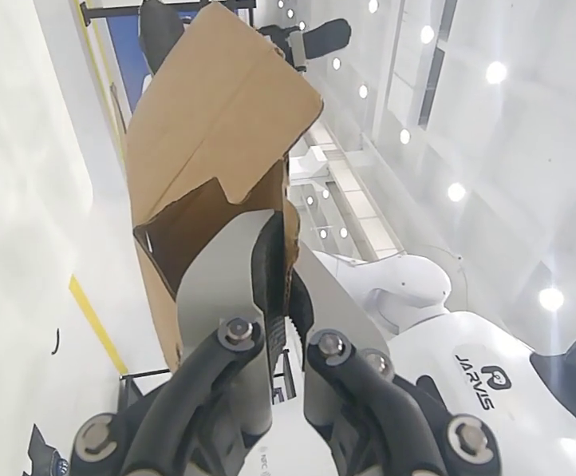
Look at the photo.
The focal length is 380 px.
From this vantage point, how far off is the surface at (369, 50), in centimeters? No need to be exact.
about 658 cm
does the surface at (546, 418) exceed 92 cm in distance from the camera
no
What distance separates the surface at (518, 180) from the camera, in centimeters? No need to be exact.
about 461 cm
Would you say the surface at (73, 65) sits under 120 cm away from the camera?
no
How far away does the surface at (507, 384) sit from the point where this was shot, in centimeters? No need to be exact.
about 43 cm
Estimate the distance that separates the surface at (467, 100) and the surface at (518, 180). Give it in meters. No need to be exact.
about 1.28 m
